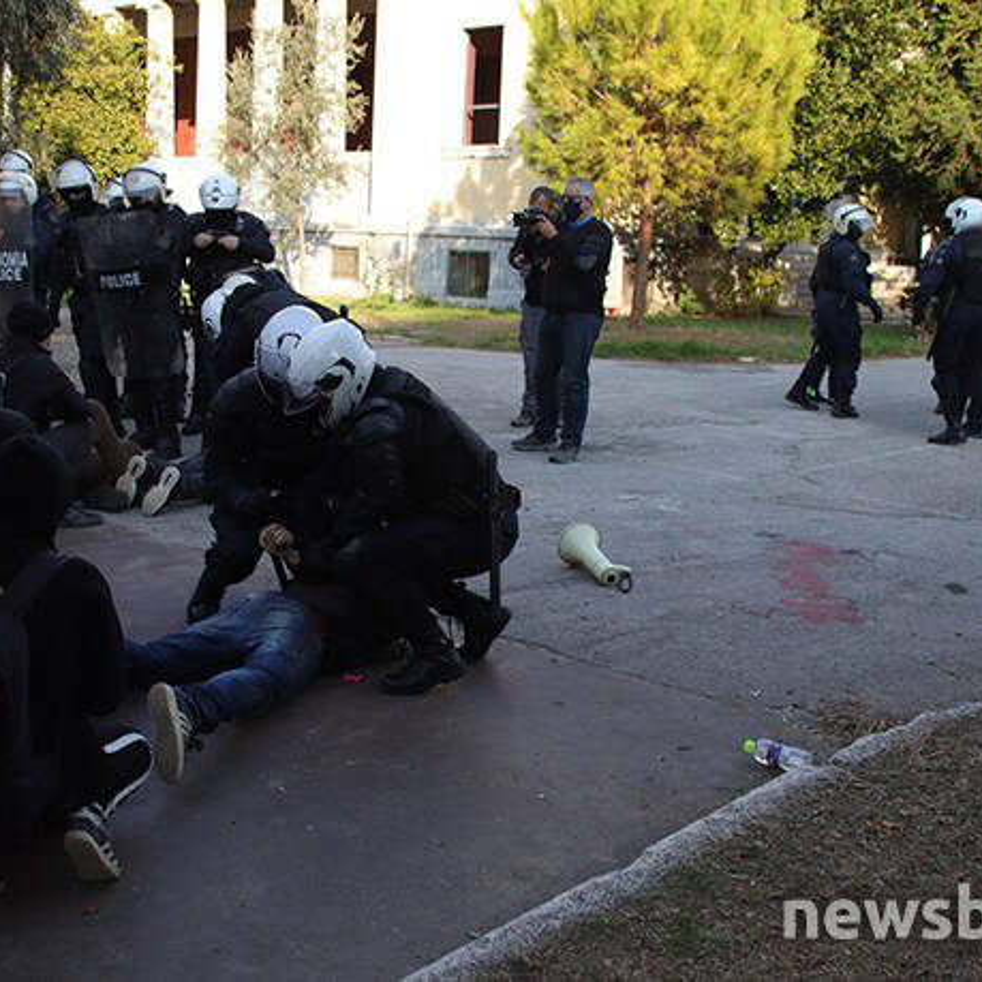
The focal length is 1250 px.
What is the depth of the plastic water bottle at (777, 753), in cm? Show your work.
Opposite edges: (741, 745), (811, 765)
Actual size ≈ 23.3 cm
Size in pixels = √((811 - 741)² + (765 - 745)²) = 73 px
Depth = focal length · actual size / size in pixels = 1250 · 23.3 / 73 = 399.0 cm
